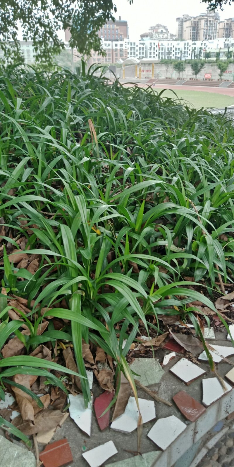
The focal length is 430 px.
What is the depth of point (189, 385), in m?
1.201
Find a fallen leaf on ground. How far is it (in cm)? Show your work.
Location: (39, 421)
Endpoints: (14, 426), (63, 415)
Size in pixels = √((63 - 14)² + (426 - 415)²) = 50 px
Actual size ≈ 12.4 cm
Distance from the camera = focal length · actual size / size in pixels = 430 · 12.4 / 50 = 106.6 cm
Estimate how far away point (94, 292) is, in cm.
127.1
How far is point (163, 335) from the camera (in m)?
1.347
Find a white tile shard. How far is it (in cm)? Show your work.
Location: (134, 415)
Endpoints: (113, 429), (154, 402)
Size in pixels = √((154 - 113)² + (429 - 402)²) = 49 px
Actual size ≈ 12.5 cm
Distance from the camera = focal length · actual size / size in pixels = 430 · 12.5 / 49 = 109.7 cm
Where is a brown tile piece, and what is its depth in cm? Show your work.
Location: (188, 406)
Endpoints: (175, 394), (200, 416)
Size in pixels = √((200 - 175)² + (416 - 394)²) = 33 px
Actual size ≈ 8.6 cm
Distance from the camera = focal length · actual size / size in pixels = 430 · 8.6 / 33 = 112.1 cm
